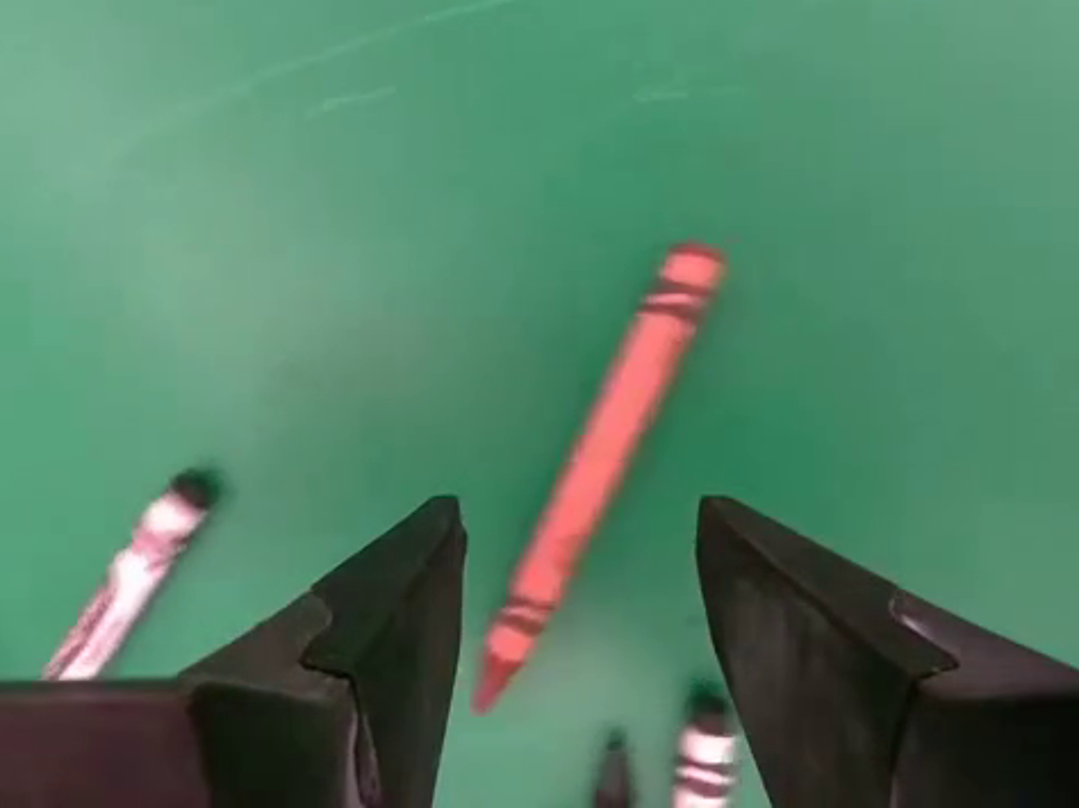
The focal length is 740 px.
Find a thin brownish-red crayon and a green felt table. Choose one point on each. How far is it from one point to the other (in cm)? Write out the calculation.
Thin brownish-red crayon: at (599, 454), depth ≈ 14.0 cm
Green felt table: at (916, 126), depth ≈ 14.1 cm
Difference in the image plane ≈ 8.8 cm
Depth difference = 14.1 - 14.0 = 0.1 cm
Total distance = sqrt(difference in the image plane^2 + depth difference^2) = sqrt(8.8^2 + 0.1^2) = 8.8 cm
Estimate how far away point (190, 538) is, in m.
0.151
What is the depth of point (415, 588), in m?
0.076
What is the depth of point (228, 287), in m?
0.152
